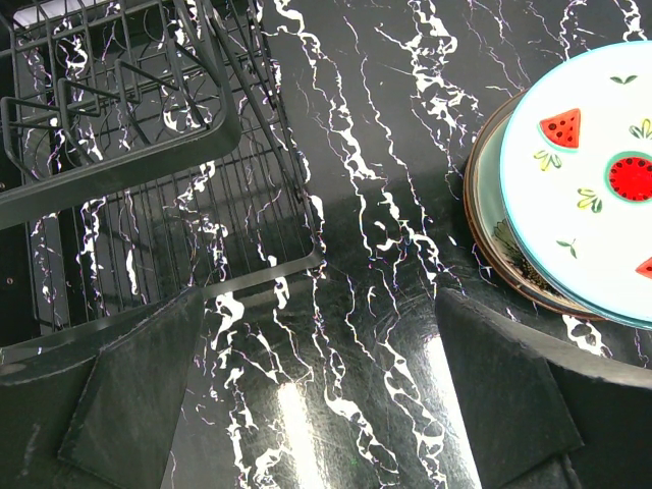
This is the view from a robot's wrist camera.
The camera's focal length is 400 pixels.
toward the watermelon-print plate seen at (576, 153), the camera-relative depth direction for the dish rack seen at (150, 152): farther
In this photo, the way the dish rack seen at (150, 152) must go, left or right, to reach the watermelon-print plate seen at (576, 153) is right.
